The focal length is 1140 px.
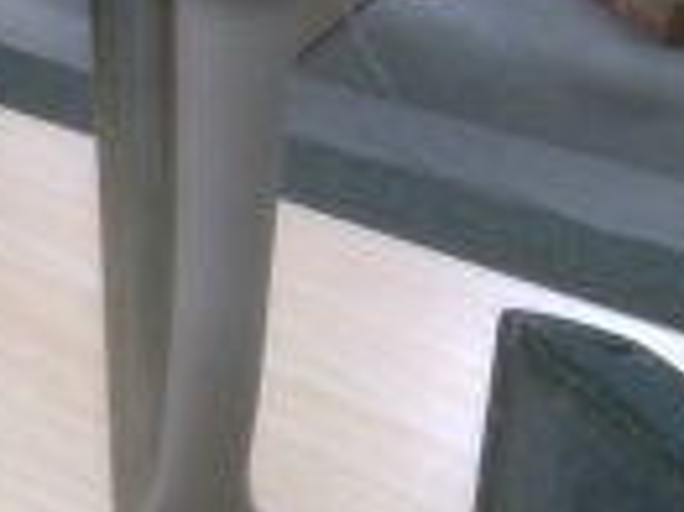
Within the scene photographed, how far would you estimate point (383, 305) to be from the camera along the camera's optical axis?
1.778 ft

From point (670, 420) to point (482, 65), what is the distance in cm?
231.0

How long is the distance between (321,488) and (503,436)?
34.4 cm

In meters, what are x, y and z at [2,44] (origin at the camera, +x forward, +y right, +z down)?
(2.101, -0.642, -0.406)

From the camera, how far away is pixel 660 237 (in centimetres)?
193.4

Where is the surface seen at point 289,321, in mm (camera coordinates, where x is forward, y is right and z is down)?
(524, -25, 30)

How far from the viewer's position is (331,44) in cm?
238.8

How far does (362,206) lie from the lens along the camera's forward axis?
1.92m

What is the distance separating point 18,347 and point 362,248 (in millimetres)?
181

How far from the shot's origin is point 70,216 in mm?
568

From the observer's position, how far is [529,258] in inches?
73.08

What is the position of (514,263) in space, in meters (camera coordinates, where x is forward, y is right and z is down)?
(1.832, 0.247, 0.014)

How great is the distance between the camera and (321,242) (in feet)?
1.90

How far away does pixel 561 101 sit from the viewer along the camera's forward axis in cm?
226.2

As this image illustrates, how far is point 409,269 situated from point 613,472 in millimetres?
478

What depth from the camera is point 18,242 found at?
1.793 ft

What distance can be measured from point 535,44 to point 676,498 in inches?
95.93

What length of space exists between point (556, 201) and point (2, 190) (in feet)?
4.91
